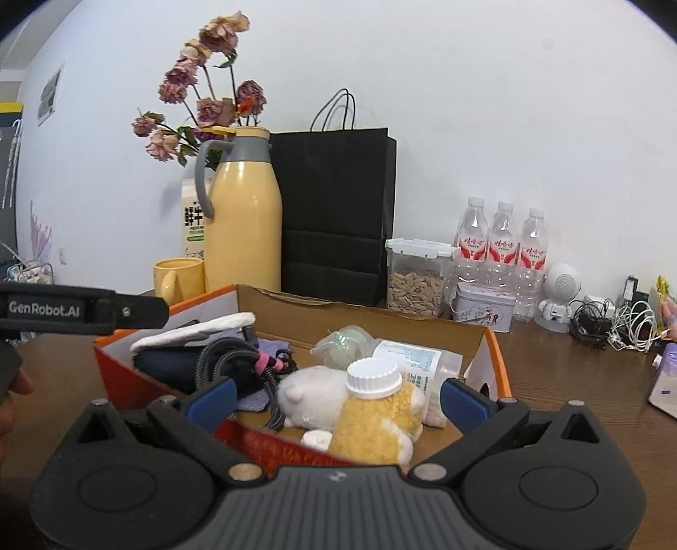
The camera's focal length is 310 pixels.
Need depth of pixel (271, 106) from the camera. around 63.3cm
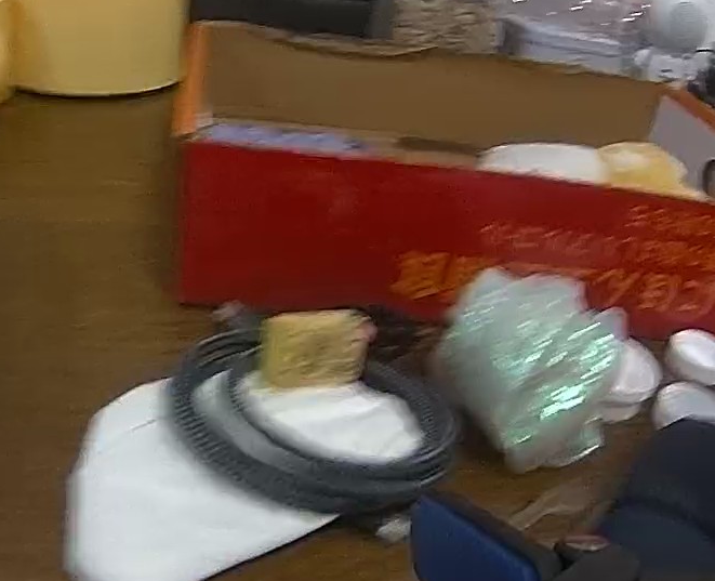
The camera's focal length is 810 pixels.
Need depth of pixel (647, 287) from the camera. around 33.9cm
